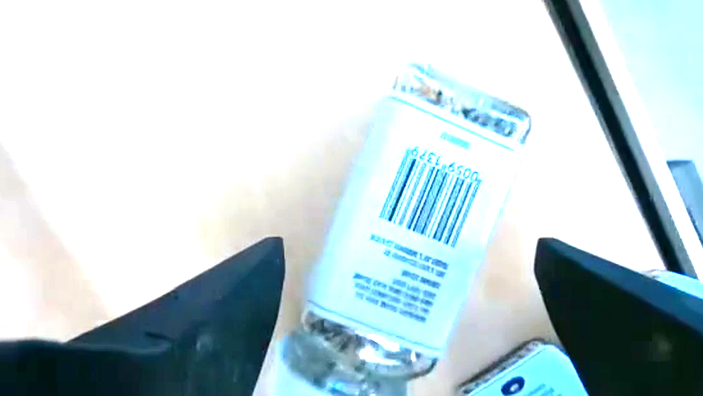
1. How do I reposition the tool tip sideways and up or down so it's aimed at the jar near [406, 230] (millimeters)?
1 left / 5 up
